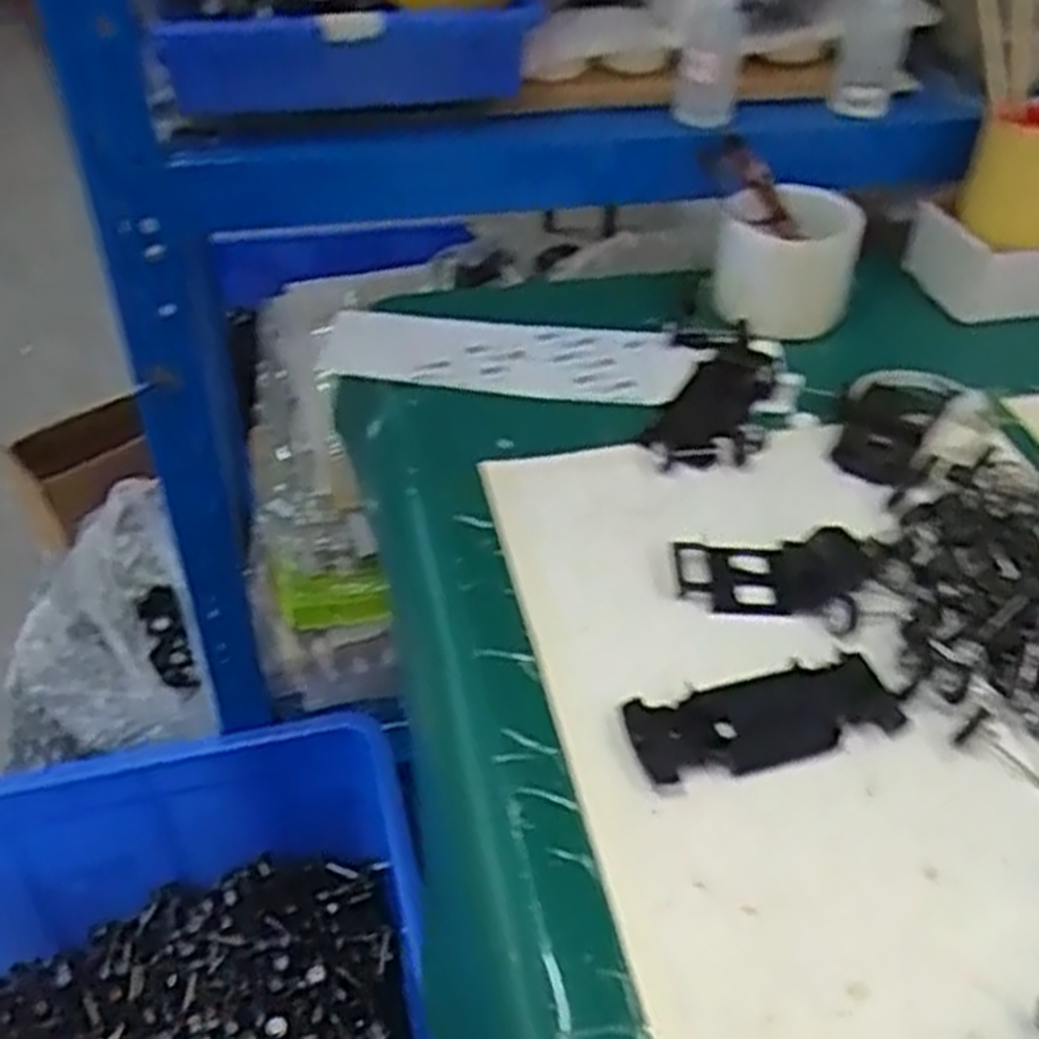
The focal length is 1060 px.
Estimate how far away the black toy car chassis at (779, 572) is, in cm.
54.1
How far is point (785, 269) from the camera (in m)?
0.68
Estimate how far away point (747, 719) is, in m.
0.47
